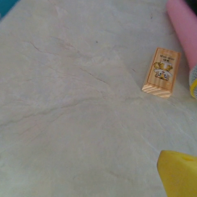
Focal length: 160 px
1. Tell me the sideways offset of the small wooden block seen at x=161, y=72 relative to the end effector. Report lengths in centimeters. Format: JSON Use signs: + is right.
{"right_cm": 9.5}
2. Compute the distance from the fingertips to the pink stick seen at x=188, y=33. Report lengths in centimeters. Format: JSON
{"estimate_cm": 19.6}
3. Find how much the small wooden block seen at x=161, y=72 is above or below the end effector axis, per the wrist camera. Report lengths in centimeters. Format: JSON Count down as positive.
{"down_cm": -2.2}
